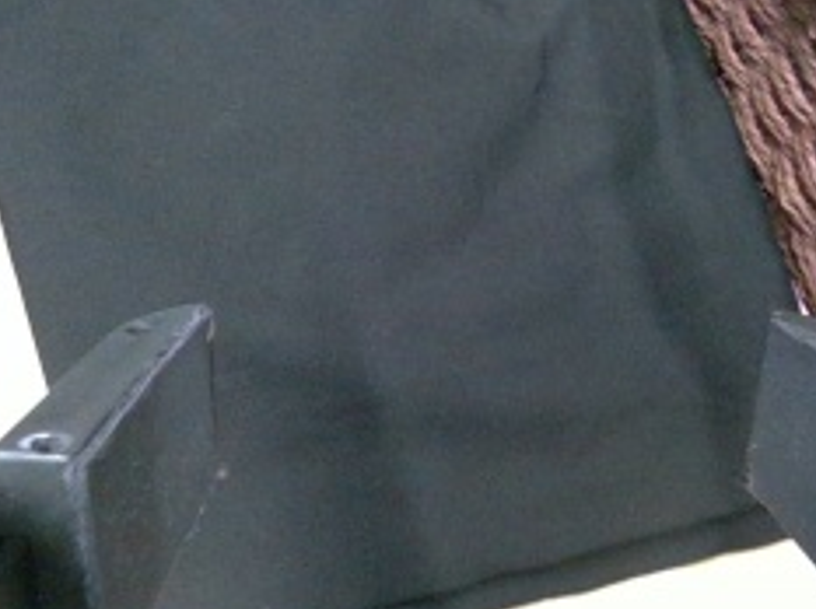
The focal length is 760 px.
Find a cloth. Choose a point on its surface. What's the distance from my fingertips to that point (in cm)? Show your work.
Where the fingertips would meet: at (465, 338), depth ≈ 11.2 cm
Cloth: at (351, 117), depth ≈ 19.9 cm
Forward = object depth - fingertip depth = 19.9 - 11.2 = 8.7 cm
Right of the fingertips ≈ -2.3 cm
Down from the fingertips ≈ -5.3 cm
Straight-line distance = √(forward² + right² + down²) = √(8.7² + (-2.3)² + (-5.3)²) = 10.4 cm
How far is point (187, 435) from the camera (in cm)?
8.9
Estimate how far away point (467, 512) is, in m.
0.184
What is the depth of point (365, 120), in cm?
19.9
